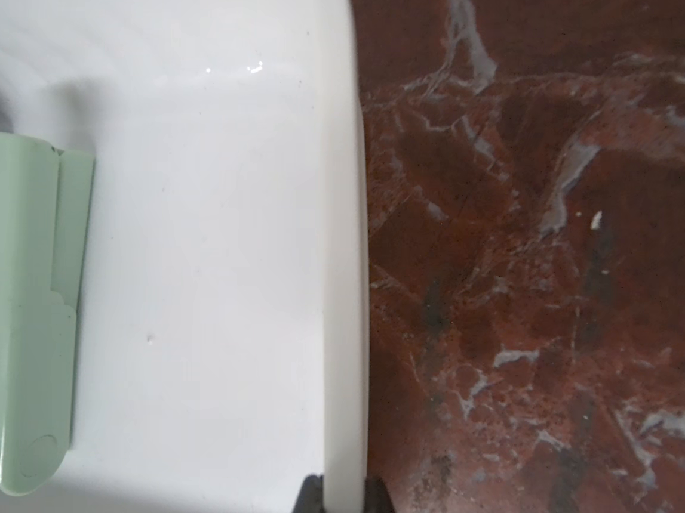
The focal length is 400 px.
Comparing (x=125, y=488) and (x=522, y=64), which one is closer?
(x=522, y=64)

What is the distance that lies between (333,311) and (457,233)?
0.080m

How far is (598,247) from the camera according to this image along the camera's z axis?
131 mm

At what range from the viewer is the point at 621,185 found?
12.9cm

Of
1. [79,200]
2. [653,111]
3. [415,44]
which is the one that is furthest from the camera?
[79,200]

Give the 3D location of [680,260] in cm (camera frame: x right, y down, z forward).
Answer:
(10.4, 0.1, 12.5)

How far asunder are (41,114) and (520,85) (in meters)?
0.201

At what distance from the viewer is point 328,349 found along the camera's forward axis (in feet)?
0.257

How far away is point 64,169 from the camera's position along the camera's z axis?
0.165 meters

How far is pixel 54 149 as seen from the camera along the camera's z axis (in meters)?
0.160

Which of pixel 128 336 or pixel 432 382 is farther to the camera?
pixel 128 336

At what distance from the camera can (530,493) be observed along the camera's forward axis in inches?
5.38

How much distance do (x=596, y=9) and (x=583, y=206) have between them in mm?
59

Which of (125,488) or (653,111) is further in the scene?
(125,488)

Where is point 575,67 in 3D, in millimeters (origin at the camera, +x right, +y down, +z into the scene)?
(76, -57, 133)

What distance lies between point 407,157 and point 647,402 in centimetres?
10.8

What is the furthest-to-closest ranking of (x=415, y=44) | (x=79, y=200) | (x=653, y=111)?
1. (x=79, y=200)
2. (x=415, y=44)
3. (x=653, y=111)

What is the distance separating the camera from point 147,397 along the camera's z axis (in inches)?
6.79

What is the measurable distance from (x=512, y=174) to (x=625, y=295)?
51 millimetres

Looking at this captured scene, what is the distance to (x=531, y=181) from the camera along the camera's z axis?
0.449 feet

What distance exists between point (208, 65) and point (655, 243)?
0.542 feet

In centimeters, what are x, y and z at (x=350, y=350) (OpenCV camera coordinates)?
(0.2, 1.7, 7.8)

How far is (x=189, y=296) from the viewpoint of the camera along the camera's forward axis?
0.166 meters
